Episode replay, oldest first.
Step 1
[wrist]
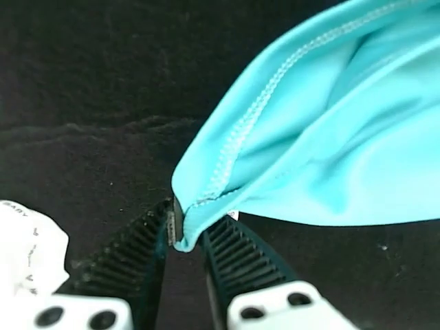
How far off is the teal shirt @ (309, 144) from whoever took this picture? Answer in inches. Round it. 6 in
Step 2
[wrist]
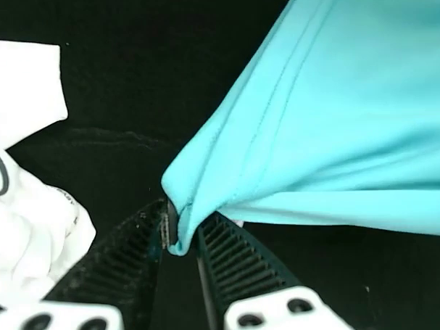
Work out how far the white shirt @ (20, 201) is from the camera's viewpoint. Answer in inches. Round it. 7 in
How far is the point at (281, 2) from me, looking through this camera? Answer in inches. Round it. 7 in
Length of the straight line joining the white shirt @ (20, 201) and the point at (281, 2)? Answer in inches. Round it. 7 in
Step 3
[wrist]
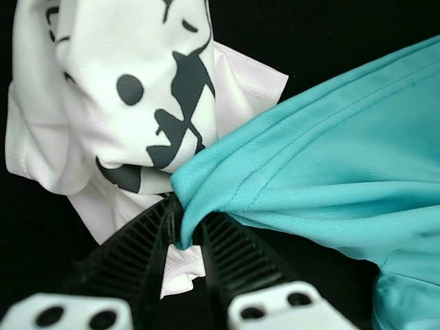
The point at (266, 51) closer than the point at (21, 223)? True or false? true
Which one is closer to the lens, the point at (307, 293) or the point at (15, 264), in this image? the point at (307, 293)
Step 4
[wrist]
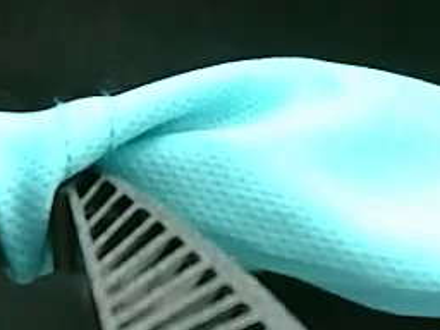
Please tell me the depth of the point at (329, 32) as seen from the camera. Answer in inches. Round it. 17 in
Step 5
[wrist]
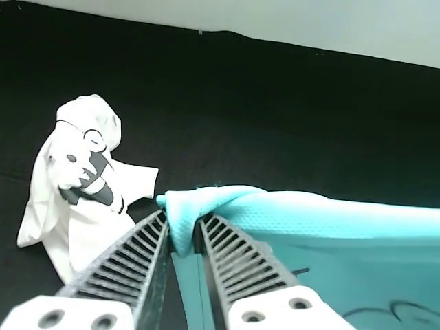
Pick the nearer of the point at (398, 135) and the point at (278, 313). the point at (278, 313)
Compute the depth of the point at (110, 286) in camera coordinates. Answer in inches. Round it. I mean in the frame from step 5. 3 in
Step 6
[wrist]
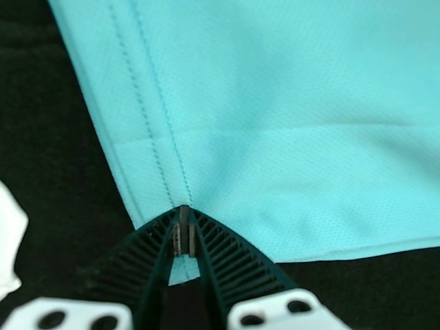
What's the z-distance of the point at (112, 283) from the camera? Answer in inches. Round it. 3 in
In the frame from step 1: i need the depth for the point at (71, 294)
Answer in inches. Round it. 3 in
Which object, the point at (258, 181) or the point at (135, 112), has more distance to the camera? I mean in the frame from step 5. the point at (135, 112)
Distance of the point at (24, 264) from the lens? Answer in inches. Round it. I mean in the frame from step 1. 7 in
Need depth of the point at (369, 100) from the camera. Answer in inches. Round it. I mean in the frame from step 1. 6 in
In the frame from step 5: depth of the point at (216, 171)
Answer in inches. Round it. 16 in
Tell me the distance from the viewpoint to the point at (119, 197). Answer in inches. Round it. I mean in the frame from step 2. 8 in
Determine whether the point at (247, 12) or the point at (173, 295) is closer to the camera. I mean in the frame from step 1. the point at (247, 12)
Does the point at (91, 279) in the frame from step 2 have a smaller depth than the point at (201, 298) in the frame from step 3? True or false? true
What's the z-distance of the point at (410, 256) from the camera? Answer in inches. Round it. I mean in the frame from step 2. 9 in
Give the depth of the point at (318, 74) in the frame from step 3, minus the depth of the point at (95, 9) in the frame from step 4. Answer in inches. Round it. -9 in
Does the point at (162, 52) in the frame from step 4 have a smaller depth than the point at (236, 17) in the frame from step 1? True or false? false
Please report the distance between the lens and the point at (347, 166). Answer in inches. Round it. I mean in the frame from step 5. 16 in
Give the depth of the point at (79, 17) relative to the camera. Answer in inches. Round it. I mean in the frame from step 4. 16 in
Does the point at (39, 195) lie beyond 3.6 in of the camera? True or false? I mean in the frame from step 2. true
